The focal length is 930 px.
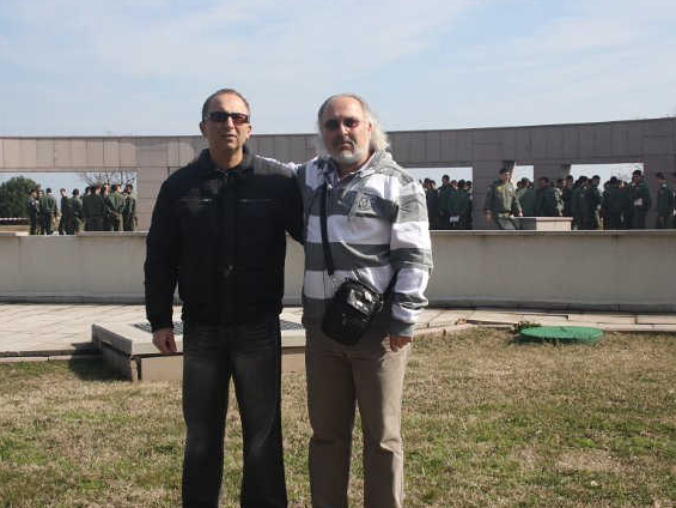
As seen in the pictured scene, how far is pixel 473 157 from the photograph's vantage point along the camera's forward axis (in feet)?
84.6

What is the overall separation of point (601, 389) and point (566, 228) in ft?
26.3

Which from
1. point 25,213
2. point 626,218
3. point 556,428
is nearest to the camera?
point 556,428

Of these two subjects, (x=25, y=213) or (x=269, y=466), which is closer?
(x=269, y=466)

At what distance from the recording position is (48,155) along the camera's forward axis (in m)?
27.6

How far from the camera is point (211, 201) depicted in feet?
12.6

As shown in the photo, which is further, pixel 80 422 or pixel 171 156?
pixel 171 156

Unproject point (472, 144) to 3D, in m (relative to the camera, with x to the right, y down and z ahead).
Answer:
(3.68, -3.01, 25.70)

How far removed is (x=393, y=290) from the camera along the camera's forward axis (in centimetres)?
370

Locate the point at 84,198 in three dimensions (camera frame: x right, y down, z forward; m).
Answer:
(-6.27, -1.38, 23.06)

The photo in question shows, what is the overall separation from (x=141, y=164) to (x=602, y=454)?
79.3 feet

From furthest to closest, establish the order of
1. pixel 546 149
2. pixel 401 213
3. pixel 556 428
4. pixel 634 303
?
pixel 546 149 > pixel 634 303 > pixel 556 428 > pixel 401 213

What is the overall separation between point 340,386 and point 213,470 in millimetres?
690

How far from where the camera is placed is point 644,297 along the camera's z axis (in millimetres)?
11153

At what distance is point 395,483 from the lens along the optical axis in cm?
374

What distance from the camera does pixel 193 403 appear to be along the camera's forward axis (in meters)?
3.95

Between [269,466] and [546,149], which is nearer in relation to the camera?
[269,466]

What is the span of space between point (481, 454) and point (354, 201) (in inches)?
82.1

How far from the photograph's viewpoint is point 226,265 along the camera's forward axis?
3.83m

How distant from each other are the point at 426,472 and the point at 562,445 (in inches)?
38.1

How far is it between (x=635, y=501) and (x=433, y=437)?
55.4 inches

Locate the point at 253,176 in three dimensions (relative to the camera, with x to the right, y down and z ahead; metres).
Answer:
(-0.36, -0.32, 3.90)

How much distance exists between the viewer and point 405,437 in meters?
5.46
